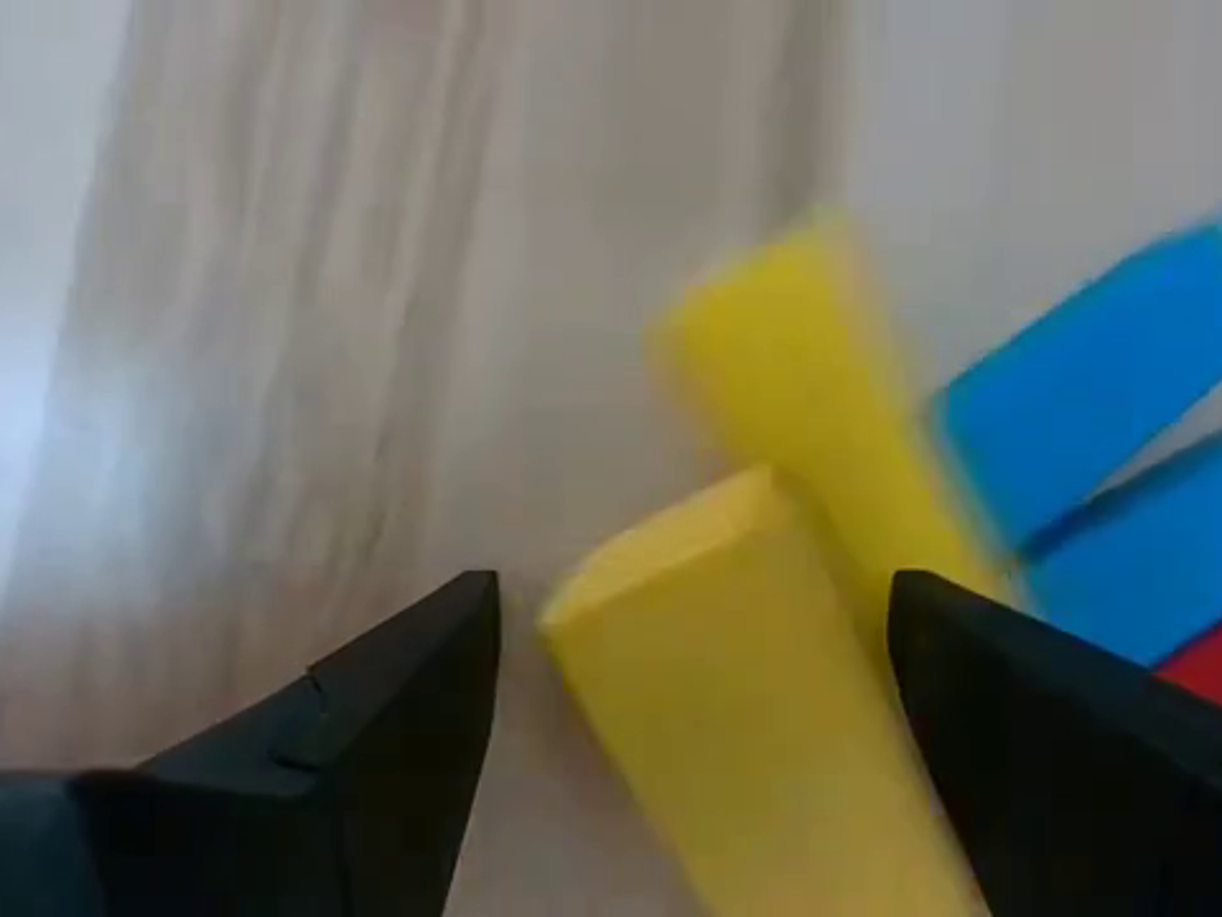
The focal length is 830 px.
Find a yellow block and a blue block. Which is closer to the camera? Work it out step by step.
Yellow block: pixel (696, 625), depth ≈ 8.9 cm
Blue block: pixel (1190, 543), depth ≈ 12.5 cm
Depths: 8.9 < 12.5
Closer: yellow block
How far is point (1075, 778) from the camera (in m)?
0.066
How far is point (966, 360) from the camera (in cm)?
13.2
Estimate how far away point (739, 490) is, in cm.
10.3
